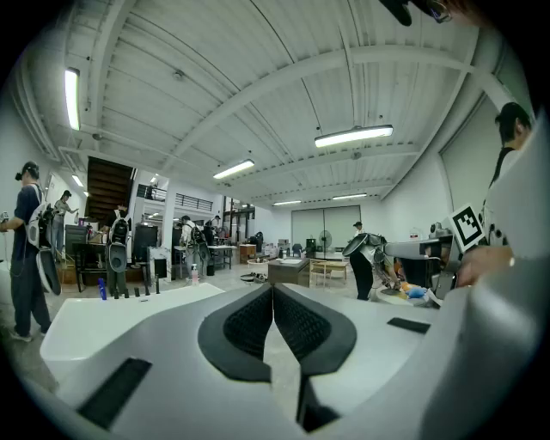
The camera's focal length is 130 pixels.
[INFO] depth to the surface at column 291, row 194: 4.75 metres
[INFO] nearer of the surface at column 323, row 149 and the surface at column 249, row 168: the surface at column 323, row 149
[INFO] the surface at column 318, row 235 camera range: 4.89 metres
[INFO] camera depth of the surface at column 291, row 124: 1.73 metres
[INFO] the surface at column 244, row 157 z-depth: 2.68 metres
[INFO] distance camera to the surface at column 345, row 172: 3.10 metres
